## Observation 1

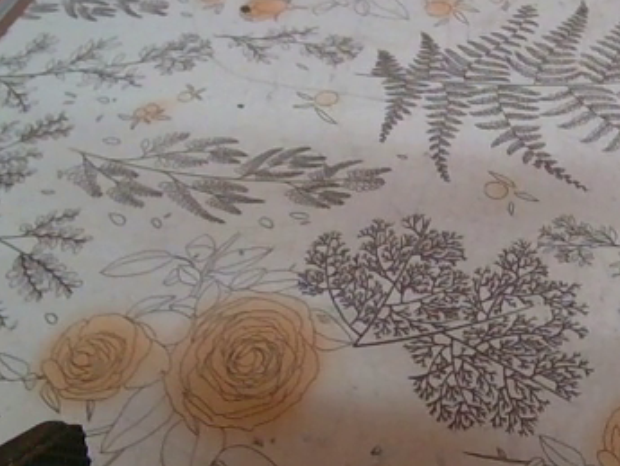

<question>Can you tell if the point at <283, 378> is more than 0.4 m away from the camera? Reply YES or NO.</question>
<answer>NO</answer>
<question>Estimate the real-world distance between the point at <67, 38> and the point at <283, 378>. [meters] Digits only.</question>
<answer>0.186</answer>
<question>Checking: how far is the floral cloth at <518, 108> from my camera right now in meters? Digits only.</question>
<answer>0.234</answer>
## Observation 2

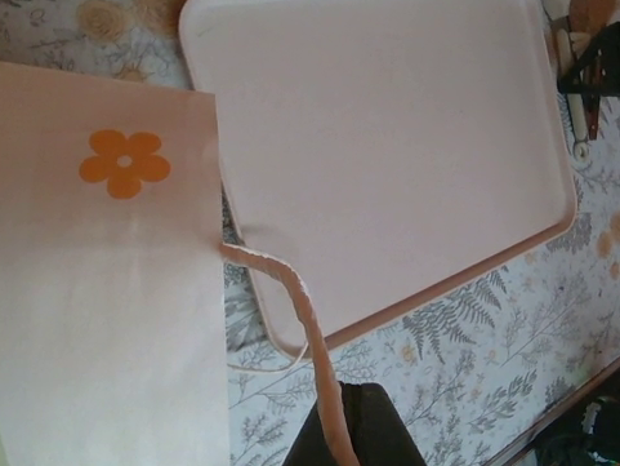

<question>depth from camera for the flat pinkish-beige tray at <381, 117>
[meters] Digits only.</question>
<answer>0.415</answer>
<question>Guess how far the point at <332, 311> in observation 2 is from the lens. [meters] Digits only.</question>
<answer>0.389</answer>
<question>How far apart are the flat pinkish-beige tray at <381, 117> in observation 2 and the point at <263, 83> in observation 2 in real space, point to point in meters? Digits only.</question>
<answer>0.105</answer>
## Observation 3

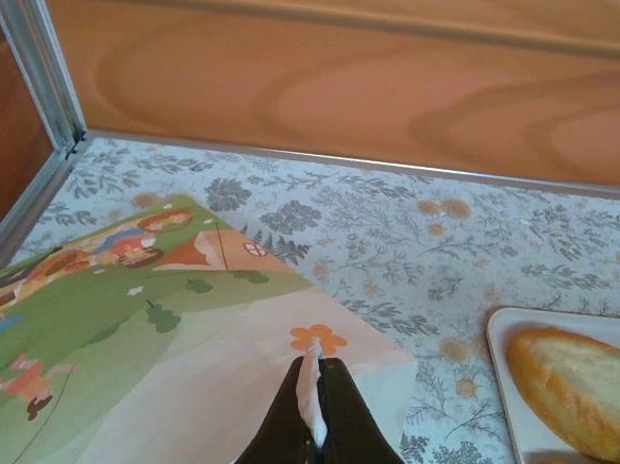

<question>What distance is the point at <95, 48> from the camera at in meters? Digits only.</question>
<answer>0.527</answer>
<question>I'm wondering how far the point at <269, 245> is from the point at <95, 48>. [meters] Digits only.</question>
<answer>0.344</answer>
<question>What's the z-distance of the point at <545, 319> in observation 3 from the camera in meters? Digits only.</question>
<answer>0.440</answer>
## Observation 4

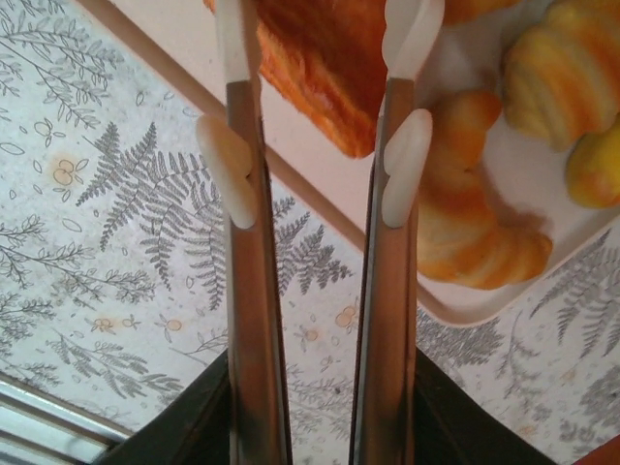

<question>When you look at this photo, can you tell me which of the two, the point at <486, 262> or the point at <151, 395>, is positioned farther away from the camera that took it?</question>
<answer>point at <151, 395></answer>
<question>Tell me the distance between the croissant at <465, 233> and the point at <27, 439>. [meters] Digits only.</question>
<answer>0.312</answer>
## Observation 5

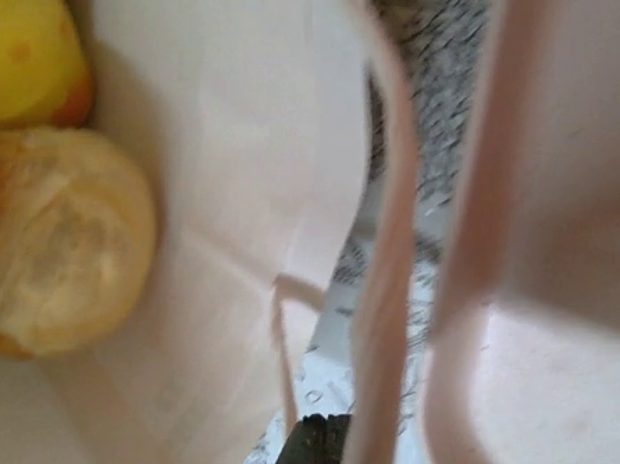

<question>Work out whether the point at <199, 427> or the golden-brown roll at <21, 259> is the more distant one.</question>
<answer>point at <199, 427></answer>
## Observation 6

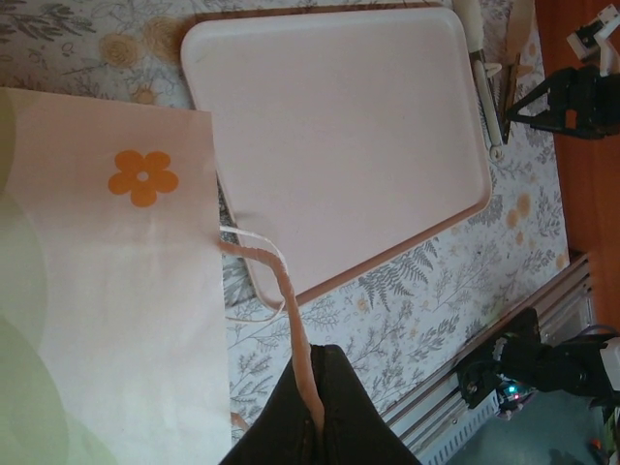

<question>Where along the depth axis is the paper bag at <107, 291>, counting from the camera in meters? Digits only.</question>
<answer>0.134</answer>
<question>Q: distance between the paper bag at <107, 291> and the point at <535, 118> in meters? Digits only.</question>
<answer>0.505</answer>
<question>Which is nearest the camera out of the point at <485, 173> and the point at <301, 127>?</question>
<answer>point at <301, 127></answer>
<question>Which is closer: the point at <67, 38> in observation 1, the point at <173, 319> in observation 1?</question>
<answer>point at <173, 319> in observation 1</answer>
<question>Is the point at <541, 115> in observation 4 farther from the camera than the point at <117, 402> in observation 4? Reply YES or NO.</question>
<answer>NO</answer>
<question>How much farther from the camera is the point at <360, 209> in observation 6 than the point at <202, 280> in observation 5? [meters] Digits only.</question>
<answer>0.273</answer>
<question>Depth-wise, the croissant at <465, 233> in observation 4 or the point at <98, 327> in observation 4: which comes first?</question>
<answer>croissant at <465, 233> in observation 4</answer>
